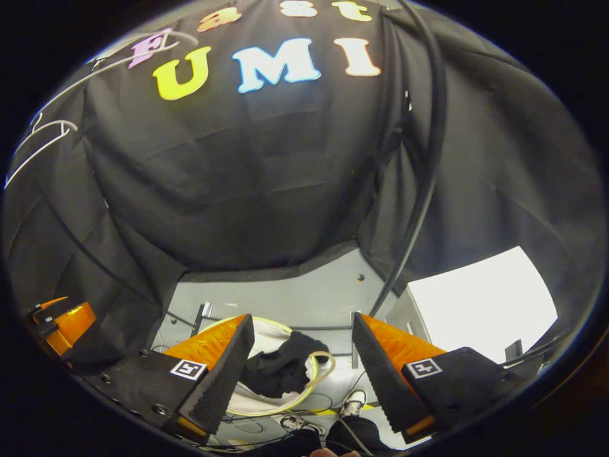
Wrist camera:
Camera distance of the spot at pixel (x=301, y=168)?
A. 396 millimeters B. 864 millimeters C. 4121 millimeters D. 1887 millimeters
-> B
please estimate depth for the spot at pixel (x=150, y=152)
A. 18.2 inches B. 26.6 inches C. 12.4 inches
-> B
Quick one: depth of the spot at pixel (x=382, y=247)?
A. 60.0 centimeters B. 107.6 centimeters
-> B
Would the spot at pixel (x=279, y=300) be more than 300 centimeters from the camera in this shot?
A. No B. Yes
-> A
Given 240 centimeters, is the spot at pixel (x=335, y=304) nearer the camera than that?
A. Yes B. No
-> A
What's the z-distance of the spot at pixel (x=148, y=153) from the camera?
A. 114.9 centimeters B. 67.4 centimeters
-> B
